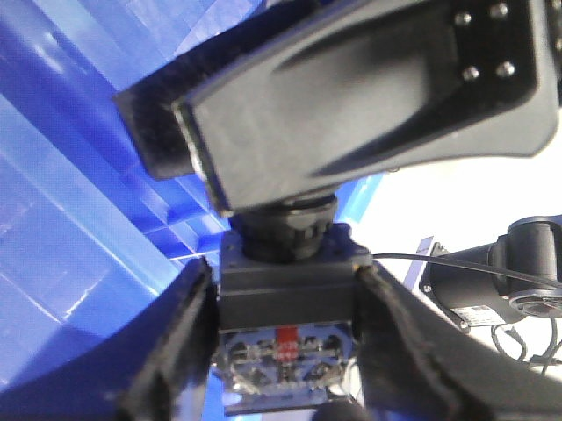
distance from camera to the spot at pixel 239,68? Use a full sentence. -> In camera coordinates, the spot at pixel 239,68 has a depth of 2.9 inches.
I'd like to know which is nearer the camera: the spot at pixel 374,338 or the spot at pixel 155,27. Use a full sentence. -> Of the spot at pixel 374,338 and the spot at pixel 155,27, nearest the camera position is the spot at pixel 374,338.
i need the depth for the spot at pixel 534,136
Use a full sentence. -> Looking through the camera, the spot at pixel 534,136 is about 3.6 inches away.
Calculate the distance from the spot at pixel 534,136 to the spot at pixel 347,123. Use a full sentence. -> The distance of the spot at pixel 534,136 from the spot at pixel 347,123 is about 1.7 inches.
